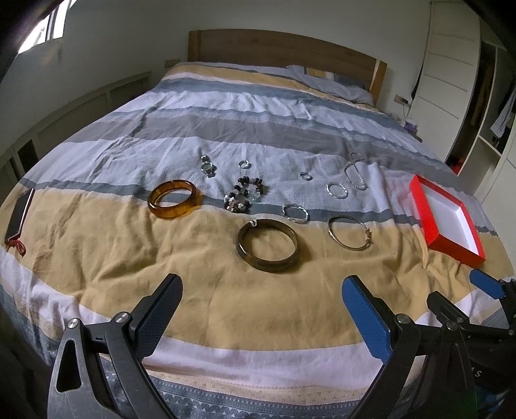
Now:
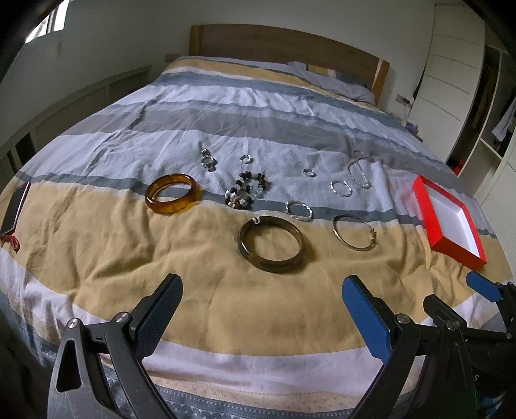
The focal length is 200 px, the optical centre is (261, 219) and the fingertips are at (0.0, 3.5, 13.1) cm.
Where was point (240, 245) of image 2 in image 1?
[238, 246]
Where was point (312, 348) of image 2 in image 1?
[308, 344]
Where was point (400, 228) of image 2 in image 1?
[396, 228]
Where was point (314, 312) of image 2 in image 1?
[310, 309]
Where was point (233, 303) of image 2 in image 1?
[233, 301]
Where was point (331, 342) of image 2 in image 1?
[326, 338]
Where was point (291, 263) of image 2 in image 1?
[287, 263]
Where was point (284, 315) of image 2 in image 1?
[281, 312]
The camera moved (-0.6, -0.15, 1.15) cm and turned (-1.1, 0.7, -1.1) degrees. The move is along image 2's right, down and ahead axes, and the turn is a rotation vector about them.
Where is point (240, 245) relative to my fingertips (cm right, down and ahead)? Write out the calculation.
Match in image 1: (238, 246)
Lens distortion: small
Corrected for the turn = (238, 246) rotated by (1.1, -0.7, 1.1) degrees = (235, 242)
Parallax in x = 235 - 240 = -5 px, too small to triangulate
Depth: about 20.7 cm
Right of the camera = (x - centre x) * depth / focal length = (240 - 261) * 20.7 / 200 = -2.2 cm
Down from the camera = (y - centre y) * depth / focal length = (245 - 219) * 20.7 / 200 = 2.7 cm
From the fingertips = (right, down, depth) - fingertips = (-2.2, 2.7, 20.7) - (0.0, 3.5, 13.1) = (-2.2, -0.8, 7.6) cm
Between the fingers? no
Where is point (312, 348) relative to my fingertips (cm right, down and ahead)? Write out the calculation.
Match in image 1: (308, 344)
Lens distortion: too large to triangulate
Depth: about 14.2 cm
Right of the camera: about 4.4 cm
Down from the camera: about 11.2 cm
From the fingertips = (right, down, depth) - fingertips = (4.4, 11.2, 14.2) - (0.0, 3.5, 13.1) = (4.4, 7.7, 1.1) cm
Between the fingers? no
